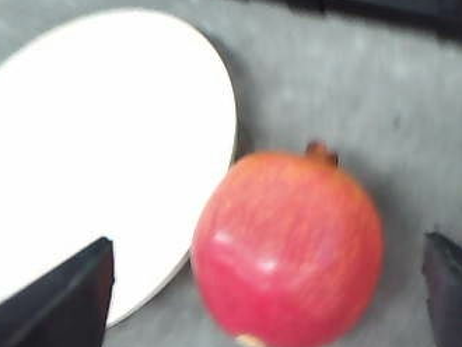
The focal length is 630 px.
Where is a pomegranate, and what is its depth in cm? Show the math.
Pixel: (287, 242)
Edges: (192, 266), (381, 234)
Apparent span = √((381 - 192)² + (266 - 234)²) = 192 px
Real span ≈ 7.5 cm
Depth = focal length · real span / apparent span = 630 · 7.5 / 192 = 24.6 cm
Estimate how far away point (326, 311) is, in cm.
23.0
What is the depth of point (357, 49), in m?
0.347
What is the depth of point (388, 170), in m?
0.304
